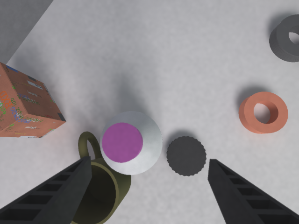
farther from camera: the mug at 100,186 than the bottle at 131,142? Yes
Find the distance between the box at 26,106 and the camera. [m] Roughly 0.214m.
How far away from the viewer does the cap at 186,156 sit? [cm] The depth is 25.7cm.
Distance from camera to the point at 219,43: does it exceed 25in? No
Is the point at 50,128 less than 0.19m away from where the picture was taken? No
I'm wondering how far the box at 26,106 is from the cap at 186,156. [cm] Just about 20.7cm.
